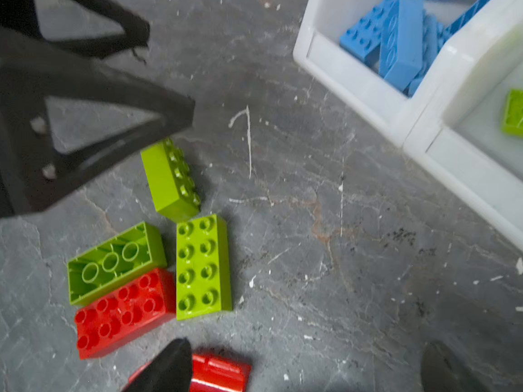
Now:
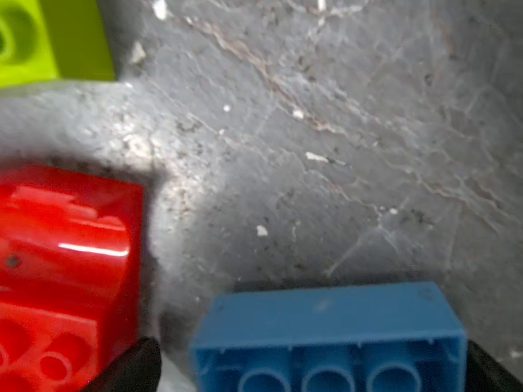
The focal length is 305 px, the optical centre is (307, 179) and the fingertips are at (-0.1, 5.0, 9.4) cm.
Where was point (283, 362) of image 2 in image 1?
out of view
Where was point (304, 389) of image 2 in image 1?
out of view
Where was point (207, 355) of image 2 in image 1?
out of view
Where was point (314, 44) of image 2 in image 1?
[304, 291]
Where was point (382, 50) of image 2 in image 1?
[329, 291]
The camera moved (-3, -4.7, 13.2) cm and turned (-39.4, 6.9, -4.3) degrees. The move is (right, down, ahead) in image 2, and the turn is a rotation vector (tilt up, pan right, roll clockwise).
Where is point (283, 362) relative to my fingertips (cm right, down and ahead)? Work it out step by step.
Match in image 1: out of view, so can't triangulate
Estimated depth ≈ 7.7 cm
Right of the camera ≈ -0.6 cm
Down from the camera ≈ 4.4 cm
From the fingertips = (right, down, depth) - fingertips = (-0.6, 4.4, 7.7) - (-0.1, 5.0, 9.4) = (-0.5, -0.6, -1.7) cm
Would the fingertips close on that exact spot? maybe
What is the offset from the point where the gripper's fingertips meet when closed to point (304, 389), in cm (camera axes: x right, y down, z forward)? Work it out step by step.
Match in image 1: out of view, so can't triangulate
Estimated depth ≈ 7.6 cm
Right of the camera ≈ -0.1 cm
Down from the camera ≈ 4.9 cm
From the fingertips = (right, down, depth) - fingertips = (-0.1, 4.9, 7.6) - (-0.1, 5.0, 9.4) = (0.0, -0.1, -1.8) cm
Would the fingertips close on that exact spot? yes
